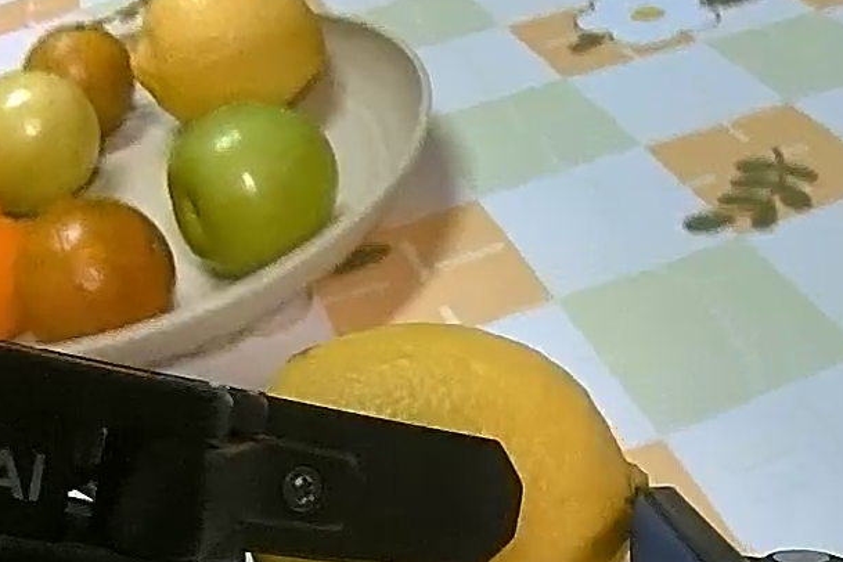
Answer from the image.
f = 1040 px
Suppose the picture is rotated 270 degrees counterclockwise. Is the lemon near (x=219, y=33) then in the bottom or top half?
Top
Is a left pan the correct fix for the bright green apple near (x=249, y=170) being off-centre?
Yes
